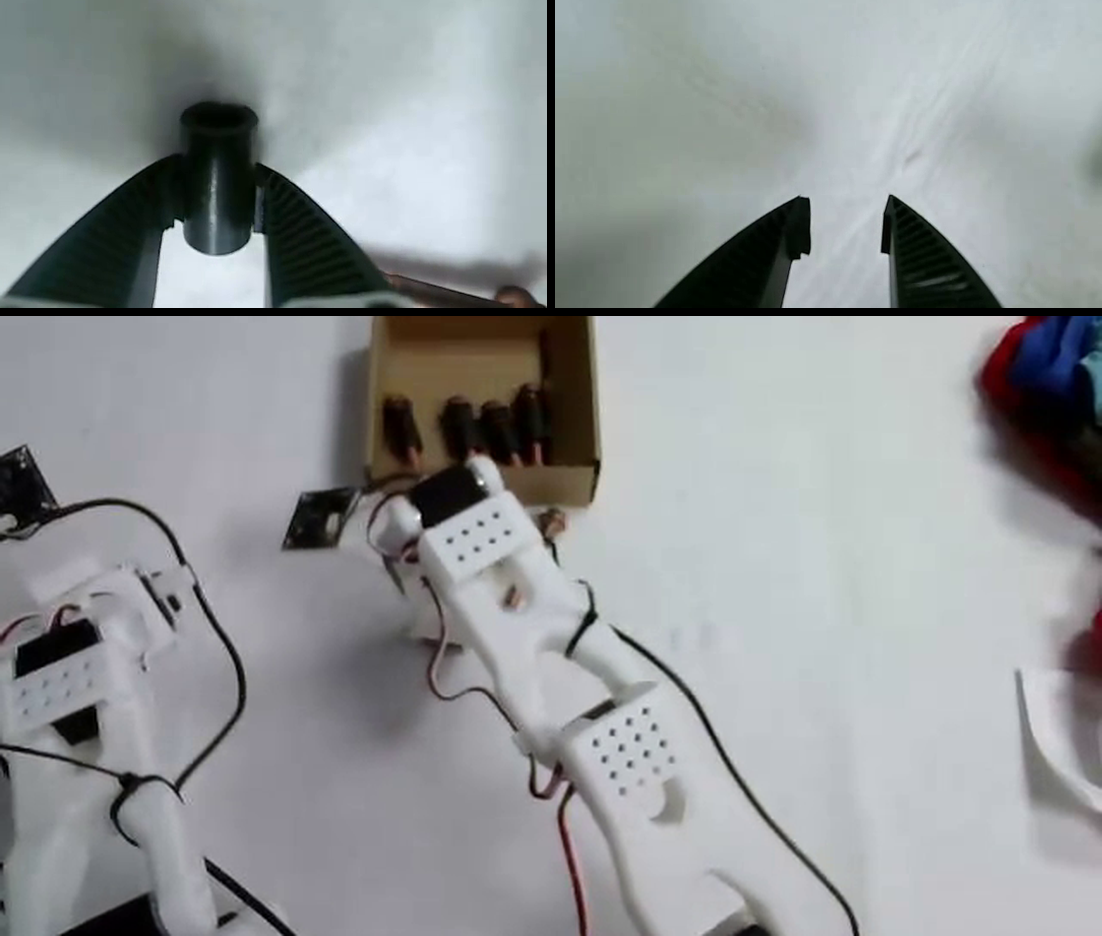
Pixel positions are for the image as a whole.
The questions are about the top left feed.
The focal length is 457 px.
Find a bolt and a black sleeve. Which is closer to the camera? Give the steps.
Bolt: pixel (454, 303), depth: about 13.3 cm
Black sleeve: pixel (219, 171), depth: about 11.2 cm
Depths: 11.2 < 13.3
Closer: black sleeve
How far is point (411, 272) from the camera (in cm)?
14.3
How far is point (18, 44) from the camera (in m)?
0.114
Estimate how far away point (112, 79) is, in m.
0.117
